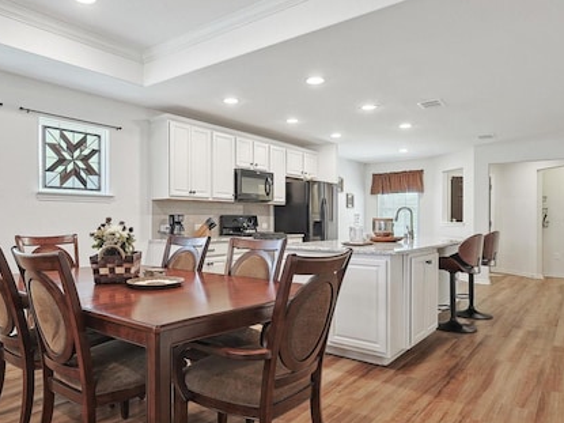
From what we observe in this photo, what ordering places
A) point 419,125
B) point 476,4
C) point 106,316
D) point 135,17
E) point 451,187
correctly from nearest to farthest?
point 106,316 → point 476,4 → point 135,17 → point 419,125 → point 451,187

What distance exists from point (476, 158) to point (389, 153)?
1416mm

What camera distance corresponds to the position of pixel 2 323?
207cm

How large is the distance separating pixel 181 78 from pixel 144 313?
104 inches

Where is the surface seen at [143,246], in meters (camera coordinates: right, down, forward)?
(-1.47, 0.38, 4.56)

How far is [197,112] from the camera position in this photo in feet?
16.2

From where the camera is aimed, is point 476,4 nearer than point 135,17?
Yes

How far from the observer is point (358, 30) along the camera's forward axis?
2867mm

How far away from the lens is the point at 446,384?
291 centimetres

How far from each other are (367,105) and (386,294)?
2337 mm

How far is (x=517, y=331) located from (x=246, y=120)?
3641mm

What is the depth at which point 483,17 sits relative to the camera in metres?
2.74

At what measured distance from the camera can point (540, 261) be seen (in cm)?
813

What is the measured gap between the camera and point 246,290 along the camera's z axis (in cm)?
210

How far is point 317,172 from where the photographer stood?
6.98 metres

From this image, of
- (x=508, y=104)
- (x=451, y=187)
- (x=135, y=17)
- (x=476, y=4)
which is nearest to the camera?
(x=476, y=4)

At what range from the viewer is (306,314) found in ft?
5.43

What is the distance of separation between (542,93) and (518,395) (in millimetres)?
2963

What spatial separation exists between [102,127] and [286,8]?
2278 millimetres

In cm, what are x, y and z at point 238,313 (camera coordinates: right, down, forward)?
(-17, 39, 168)

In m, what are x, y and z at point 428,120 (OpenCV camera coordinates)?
(1.75, -1.09, 5.46)

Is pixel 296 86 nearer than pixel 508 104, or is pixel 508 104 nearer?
pixel 296 86

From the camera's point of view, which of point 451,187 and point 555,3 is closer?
point 555,3
